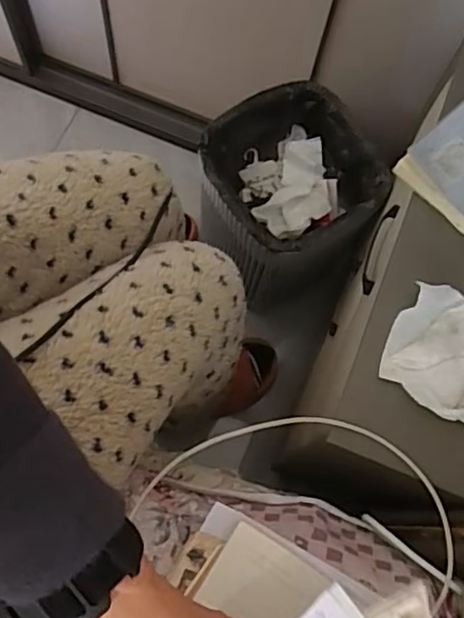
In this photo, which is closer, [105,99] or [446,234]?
[446,234]

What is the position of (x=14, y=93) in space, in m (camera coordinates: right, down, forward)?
(-0.422, -0.420, 1.193)

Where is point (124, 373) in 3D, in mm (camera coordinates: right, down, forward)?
(-82, 49, 464)

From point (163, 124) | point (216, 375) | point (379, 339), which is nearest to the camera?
point (379, 339)

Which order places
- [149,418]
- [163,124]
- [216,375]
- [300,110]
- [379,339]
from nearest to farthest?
[149,418]
[379,339]
[216,375]
[300,110]
[163,124]

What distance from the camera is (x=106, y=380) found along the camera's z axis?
17.88 inches

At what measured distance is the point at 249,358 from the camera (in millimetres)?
1020

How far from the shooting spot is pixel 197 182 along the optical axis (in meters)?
1.173

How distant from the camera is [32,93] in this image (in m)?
1.180

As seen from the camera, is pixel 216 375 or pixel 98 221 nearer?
pixel 98 221

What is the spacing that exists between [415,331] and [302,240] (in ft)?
0.945

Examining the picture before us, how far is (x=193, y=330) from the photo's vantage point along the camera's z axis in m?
0.513

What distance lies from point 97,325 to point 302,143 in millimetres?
530

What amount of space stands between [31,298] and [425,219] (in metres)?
0.370

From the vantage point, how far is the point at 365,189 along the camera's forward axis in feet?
2.807

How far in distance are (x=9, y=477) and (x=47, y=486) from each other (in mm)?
17

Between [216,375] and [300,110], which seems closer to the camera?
[216,375]

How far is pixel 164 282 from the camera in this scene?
0.511 metres

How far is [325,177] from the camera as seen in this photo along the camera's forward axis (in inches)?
36.19

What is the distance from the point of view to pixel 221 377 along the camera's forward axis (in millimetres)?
635

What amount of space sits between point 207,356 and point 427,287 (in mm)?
203

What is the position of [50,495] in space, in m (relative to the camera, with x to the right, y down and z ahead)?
(-0.083, 0.085, 0.277)

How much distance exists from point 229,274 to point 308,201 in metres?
0.352
